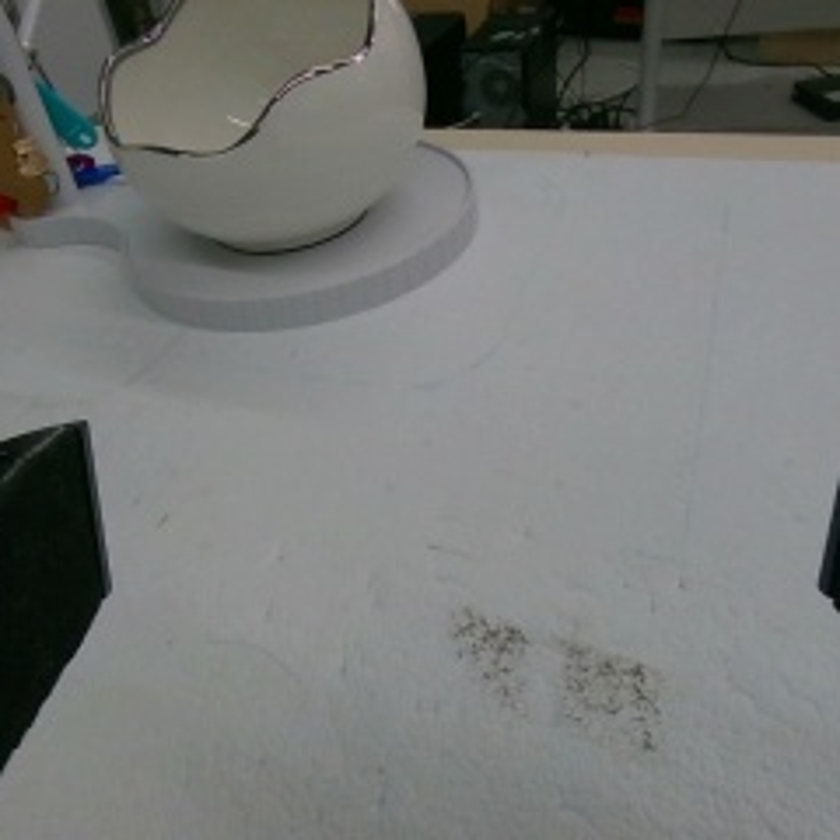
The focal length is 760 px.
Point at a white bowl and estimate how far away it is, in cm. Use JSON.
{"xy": [243, 75], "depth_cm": 35.5}
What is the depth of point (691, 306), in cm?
28.0
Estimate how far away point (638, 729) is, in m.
0.166
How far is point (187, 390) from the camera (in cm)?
28.5
